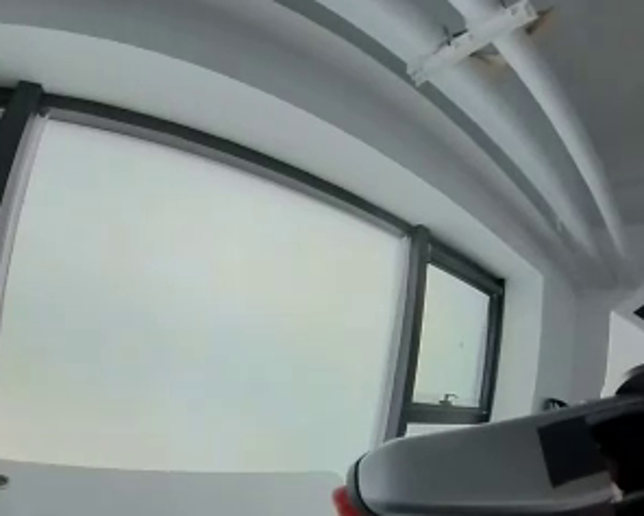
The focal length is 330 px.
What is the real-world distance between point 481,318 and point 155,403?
6.315 ft

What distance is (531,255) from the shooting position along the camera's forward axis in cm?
190.3

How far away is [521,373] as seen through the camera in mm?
1839

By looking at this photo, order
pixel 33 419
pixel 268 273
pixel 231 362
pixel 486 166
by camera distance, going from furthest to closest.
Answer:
pixel 486 166
pixel 268 273
pixel 231 362
pixel 33 419

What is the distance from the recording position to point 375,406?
55.31 inches

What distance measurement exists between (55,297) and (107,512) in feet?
2.289

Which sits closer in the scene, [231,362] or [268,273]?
[231,362]

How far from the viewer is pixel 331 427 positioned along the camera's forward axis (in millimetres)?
1240

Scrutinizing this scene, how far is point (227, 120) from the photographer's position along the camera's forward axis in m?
1.053

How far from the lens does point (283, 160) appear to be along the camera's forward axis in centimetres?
126.7

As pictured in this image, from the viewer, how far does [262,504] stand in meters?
0.486

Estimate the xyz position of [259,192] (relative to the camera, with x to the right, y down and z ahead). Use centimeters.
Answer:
(-22.3, -24.8, 124.8)

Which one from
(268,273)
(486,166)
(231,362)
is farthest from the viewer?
(486,166)

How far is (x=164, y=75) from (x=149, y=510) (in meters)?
1.046

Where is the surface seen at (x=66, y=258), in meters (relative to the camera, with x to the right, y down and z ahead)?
(-0.739, -0.046, 0.803)

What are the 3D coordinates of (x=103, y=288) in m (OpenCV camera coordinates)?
(-0.645, 0.059, 0.848)

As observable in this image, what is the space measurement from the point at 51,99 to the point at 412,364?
1718mm

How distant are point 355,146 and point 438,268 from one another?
0.890m

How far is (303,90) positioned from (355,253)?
27.29 inches

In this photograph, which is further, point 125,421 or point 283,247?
point 283,247

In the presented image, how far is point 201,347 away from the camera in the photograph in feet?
3.241

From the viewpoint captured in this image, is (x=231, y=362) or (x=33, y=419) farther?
(x=231, y=362)

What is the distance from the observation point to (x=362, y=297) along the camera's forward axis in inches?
57.19
